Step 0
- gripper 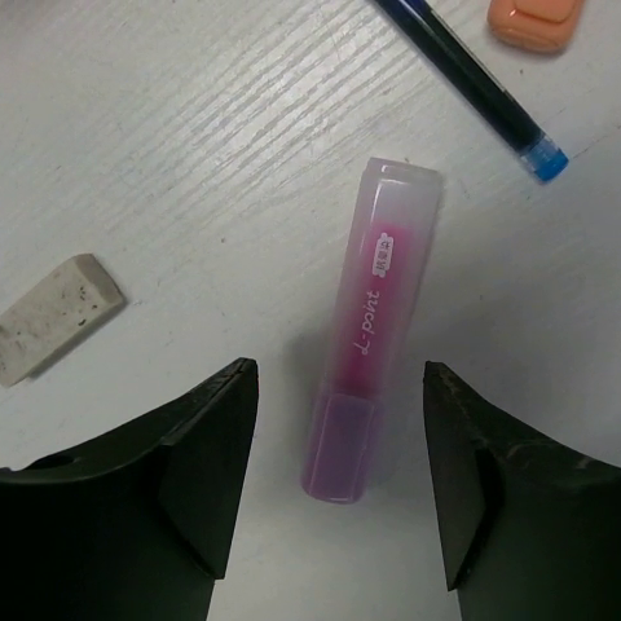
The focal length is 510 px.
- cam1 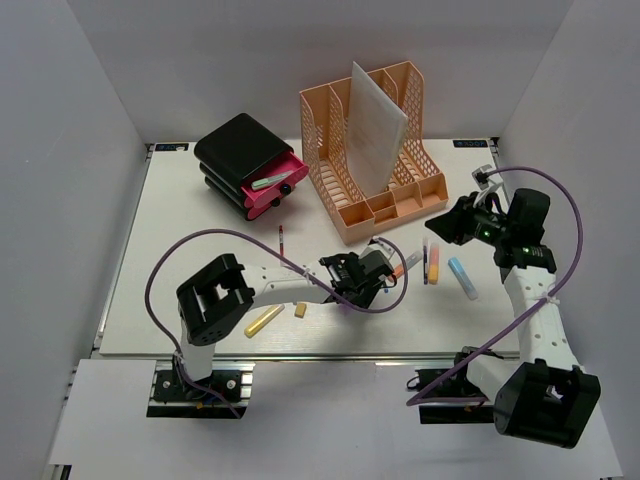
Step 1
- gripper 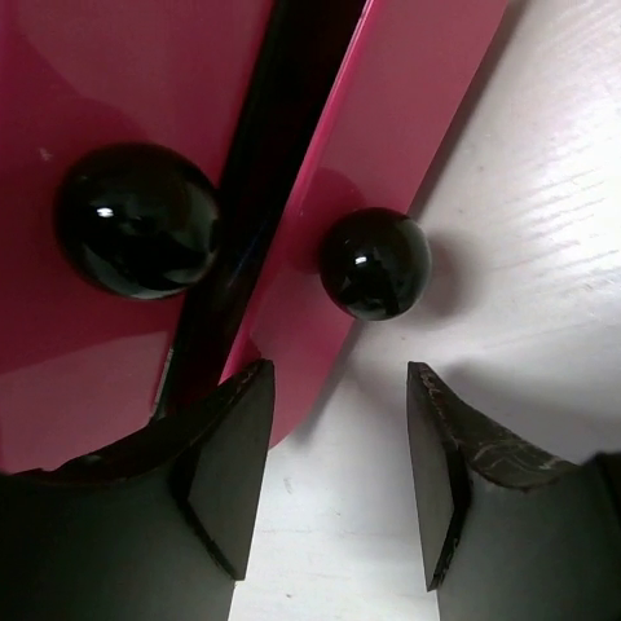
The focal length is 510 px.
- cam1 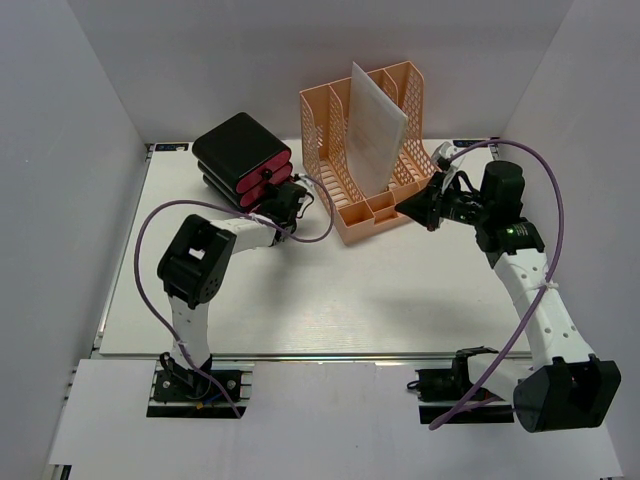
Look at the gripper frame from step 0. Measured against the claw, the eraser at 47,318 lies left.
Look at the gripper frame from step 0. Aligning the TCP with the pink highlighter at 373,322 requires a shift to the right.
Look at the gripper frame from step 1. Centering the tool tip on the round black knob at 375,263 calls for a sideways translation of 0.010 m to the right.
